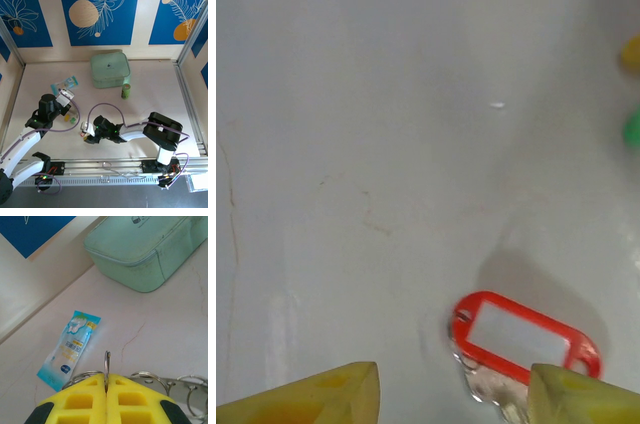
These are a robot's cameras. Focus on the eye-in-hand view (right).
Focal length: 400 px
How far ahead along the tool axis is the red key at (524, 336) from the TCP? -> approx. 2.6 cm
So if I just push forward from here, do I pass within 4 cm of the red key at (524, 336)? Yes or no? -> yes
